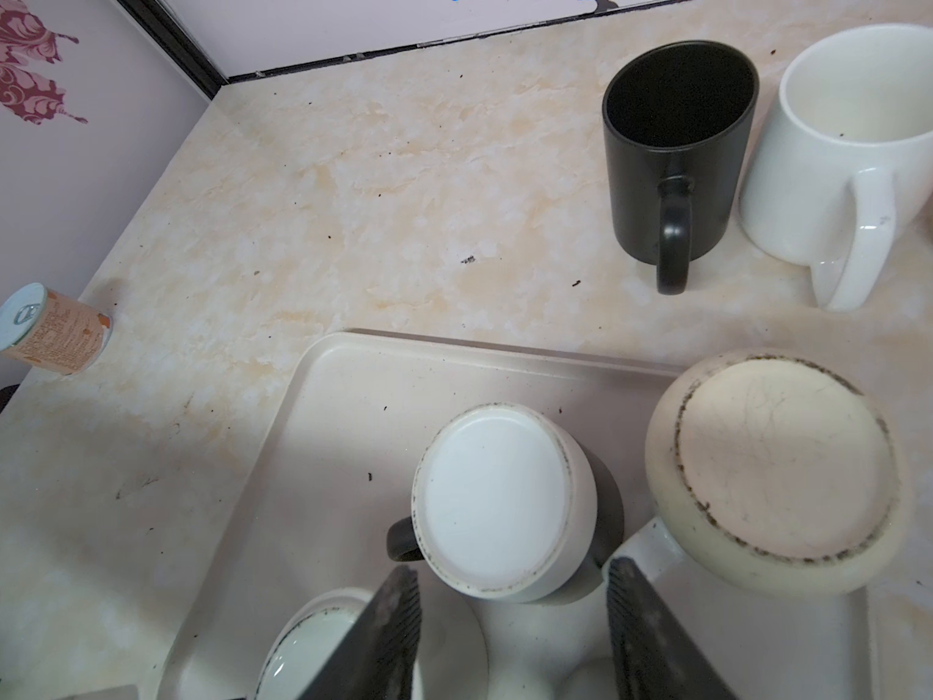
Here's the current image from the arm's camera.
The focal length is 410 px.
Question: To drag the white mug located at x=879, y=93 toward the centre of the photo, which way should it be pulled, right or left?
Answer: left

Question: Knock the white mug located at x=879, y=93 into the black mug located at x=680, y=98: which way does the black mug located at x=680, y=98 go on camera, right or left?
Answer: left

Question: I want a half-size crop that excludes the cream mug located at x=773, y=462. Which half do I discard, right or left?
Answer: right

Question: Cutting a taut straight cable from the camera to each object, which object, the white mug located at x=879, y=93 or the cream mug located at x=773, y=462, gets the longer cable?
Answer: the white mug

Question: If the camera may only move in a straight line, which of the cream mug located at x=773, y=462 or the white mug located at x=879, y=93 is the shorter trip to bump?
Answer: the cream mug

